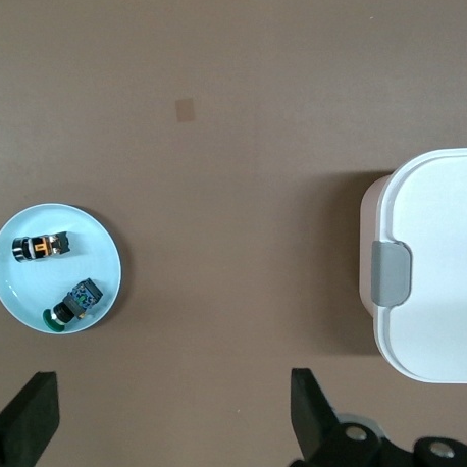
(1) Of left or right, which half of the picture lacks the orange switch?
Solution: Right.
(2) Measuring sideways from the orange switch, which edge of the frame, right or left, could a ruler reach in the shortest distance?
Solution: Left.
